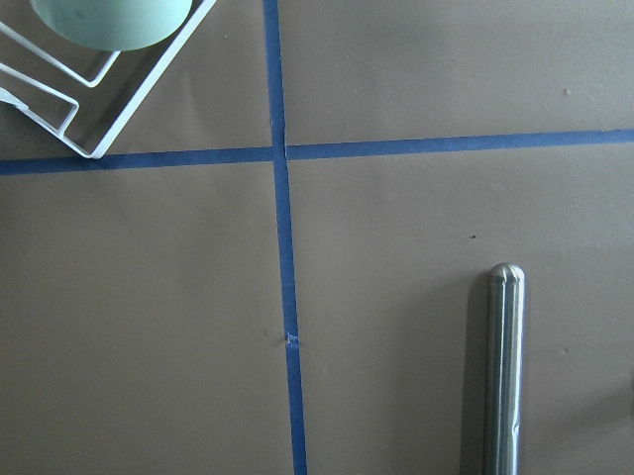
Q1. From the camera, how far is the point at (x=115, y=211)?
A1. ~0.315 metres.

Q2. How far does the camera sit from the point at (x=563, y=24)?
A2. ~0.321 metres.

Q3. How far back from the lens is the point at (x=296, y=384)?
A3. ~0.337 metres.

Q4. In this image, is the point at (x=422, y=234) over 0.6 metres away from the camera?
A4. No.

Q5. how far is it the point at (x=563, y=24) to the point at (x=28, y=426)
A5. ~0.473 metres.

Q6. Is the point at (x=451, y=261) nearer than 0.14 metres to the camera or not?
A6. No.

Q7. Need depth of the point at (x=28, y=426) from the camera.
A7. ~0.327 metres.

